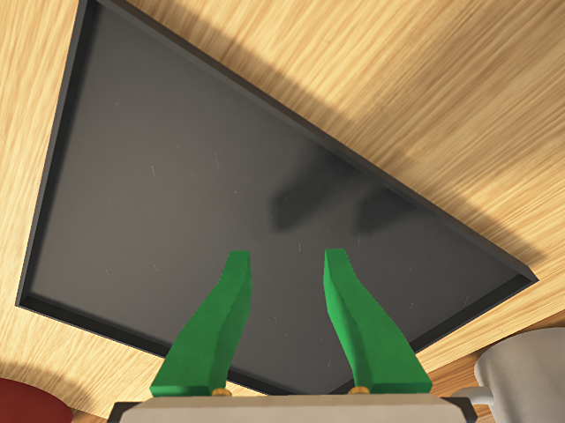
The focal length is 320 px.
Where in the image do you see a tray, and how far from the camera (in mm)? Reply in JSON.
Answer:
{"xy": [218, 188], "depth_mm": 145}

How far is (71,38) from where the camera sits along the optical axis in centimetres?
10.6

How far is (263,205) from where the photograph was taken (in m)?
0.150

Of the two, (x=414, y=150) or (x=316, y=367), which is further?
(x=316, y=367)

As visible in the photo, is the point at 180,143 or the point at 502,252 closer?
the point at 180,143

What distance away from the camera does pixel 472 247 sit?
0.518 ft

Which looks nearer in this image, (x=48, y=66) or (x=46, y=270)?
(x=48, y=66)

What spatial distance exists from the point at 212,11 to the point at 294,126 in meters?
0.047

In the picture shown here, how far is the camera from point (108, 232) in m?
0.164

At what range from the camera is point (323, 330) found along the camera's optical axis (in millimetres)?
203

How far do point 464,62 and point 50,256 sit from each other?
0.218 m

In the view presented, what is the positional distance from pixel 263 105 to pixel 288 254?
8.0 cm

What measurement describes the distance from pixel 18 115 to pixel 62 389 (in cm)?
25.1

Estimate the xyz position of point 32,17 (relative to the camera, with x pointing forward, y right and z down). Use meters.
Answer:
(0.112, -0.088, -0.068)

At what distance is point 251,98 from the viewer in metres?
0.114

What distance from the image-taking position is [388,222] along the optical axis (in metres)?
0.152

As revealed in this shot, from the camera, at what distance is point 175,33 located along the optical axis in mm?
112

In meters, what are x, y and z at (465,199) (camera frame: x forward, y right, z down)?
(0.146, 0.084, -0.005)
